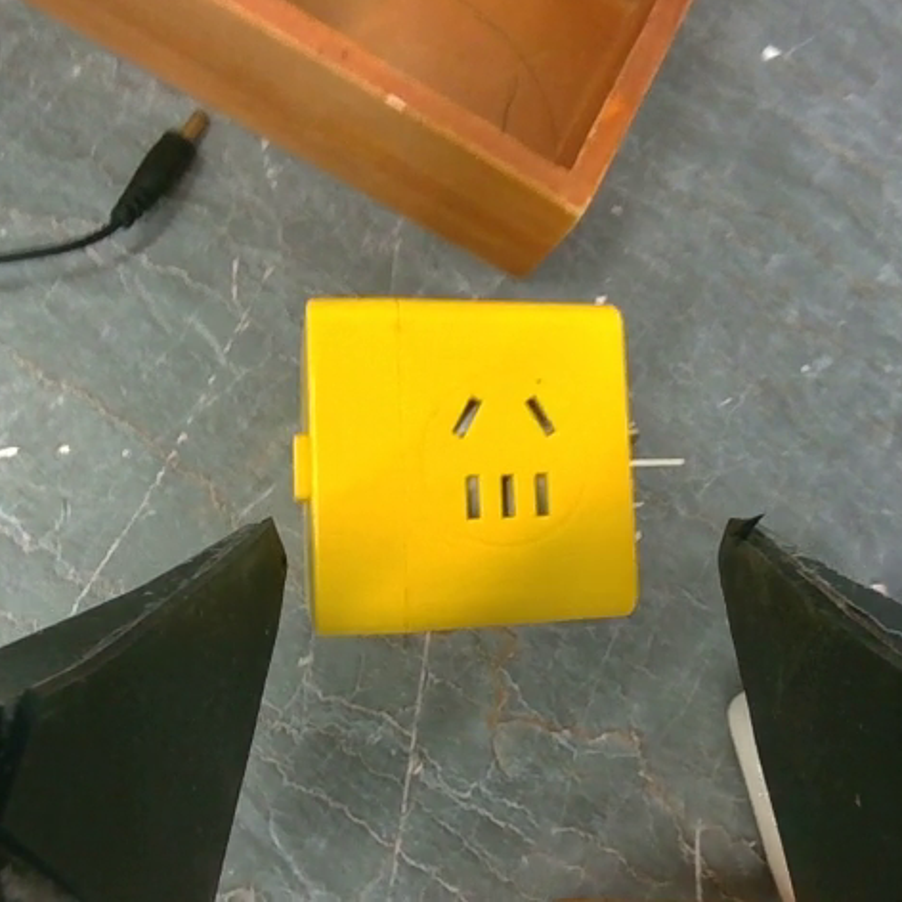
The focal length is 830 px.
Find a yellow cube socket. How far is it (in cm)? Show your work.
Position in the image: (461, 448)
Edge pixels: (296, 470), (629, 452)
Apparent size = √((629 - 296)² + (470 - 452)²) = 333 px
Real size ≈ 6.0 cm
Depth = focal length · real size / apparent size = 830 · 6.0 / 333 = 15.0 cm
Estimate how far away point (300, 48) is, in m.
0.16
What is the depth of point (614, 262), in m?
0.22
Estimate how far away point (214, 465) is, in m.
0.19
